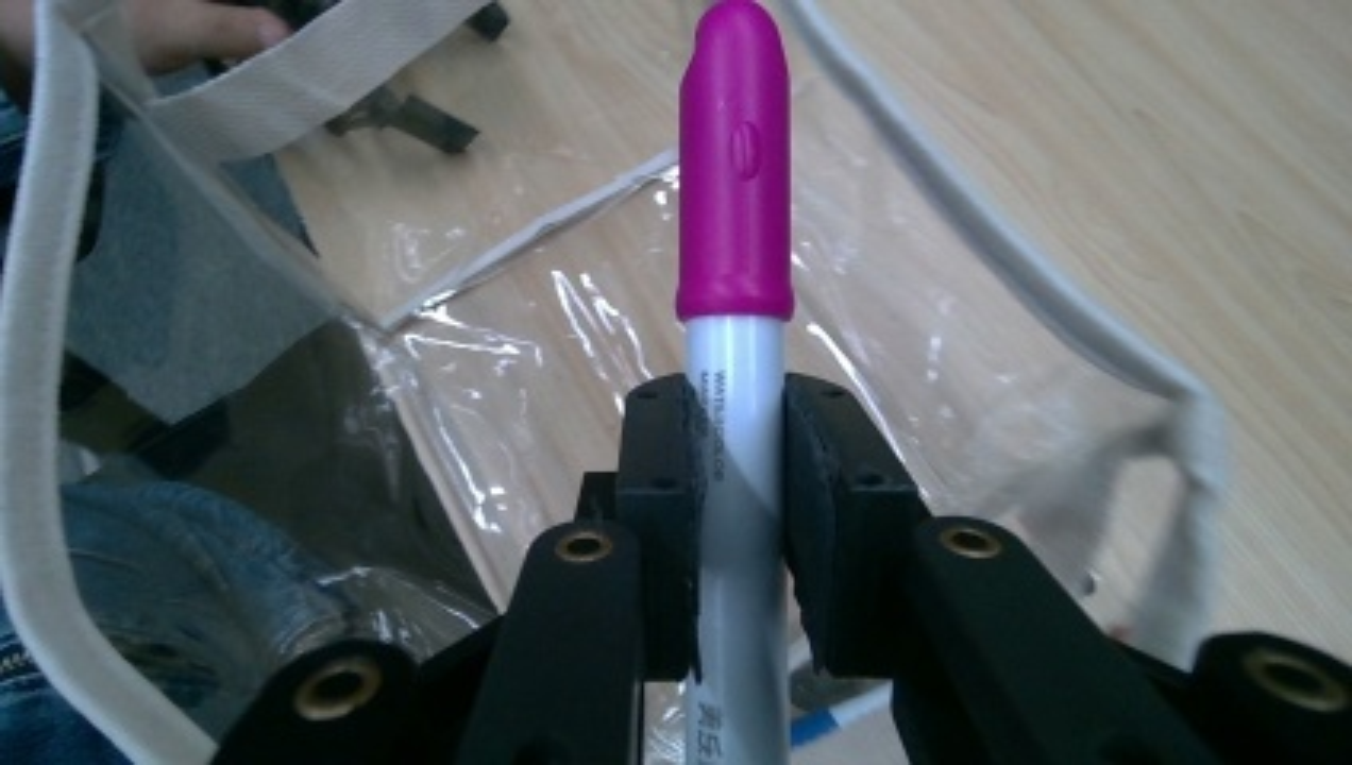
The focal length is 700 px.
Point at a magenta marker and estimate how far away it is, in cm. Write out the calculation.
Position in the image: (734, 294)
Edges: (693, 382), (782, 382)
Size in the image = 782 − 693 = 89 px
Real size ≈ 1.4 cm
Depth = focal length × real size / size in the image = 700 × 1.4 / 89 = 11.0 cm
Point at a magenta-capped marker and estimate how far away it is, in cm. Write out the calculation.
Position in the image: (734, 87)
Edges: (680, 160), (789, 160)
Size in the image = 789 − 680 = 109 px
Real size ≈ 1.8 cm
Depth = focal length × real size / size in the image = 700 × 1.8 / 109 = 11.6 cm
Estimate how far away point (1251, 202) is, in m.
0.351
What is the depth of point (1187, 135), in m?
0.365
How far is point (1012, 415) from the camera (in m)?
0.324
